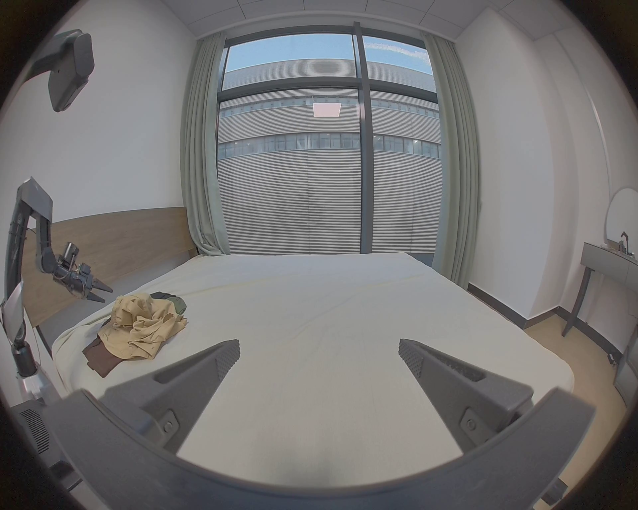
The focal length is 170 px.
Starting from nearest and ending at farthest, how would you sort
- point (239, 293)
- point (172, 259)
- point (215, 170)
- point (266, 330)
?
point (266, 330), point (239, 293), point (172, 259), point (215, 170)

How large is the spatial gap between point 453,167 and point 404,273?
3.531 feet

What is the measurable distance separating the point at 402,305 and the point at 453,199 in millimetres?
1193

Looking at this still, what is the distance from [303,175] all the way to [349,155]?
44.9cm

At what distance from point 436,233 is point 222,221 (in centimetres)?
198.2

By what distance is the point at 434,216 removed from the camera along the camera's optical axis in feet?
4.544

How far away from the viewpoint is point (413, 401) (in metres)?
0.272

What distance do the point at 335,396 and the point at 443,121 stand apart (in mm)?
1983

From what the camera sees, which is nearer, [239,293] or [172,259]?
[239,293]

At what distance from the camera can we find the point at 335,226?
1.557m

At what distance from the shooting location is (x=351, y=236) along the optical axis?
158.1 cm

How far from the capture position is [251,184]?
56.42 inches

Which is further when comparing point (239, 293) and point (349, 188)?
point (349, 188)

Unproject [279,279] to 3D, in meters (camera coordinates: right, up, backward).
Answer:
(-0.213, -0.131, -0.948)

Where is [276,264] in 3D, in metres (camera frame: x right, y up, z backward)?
(-0.289, -0.062, -1.194)

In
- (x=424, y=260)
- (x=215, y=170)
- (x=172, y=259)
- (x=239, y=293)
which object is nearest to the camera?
(x=239, y=293)

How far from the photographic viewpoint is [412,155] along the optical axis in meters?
1.271

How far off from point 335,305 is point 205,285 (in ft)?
2.314

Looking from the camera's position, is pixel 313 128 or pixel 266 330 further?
pixel 313 128

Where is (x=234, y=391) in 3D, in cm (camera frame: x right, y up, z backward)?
(-19.6, -31.8, -31.6)

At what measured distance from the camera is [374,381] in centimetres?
34.1

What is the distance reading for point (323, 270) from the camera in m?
1.078

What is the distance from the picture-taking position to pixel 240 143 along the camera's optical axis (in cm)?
132.5
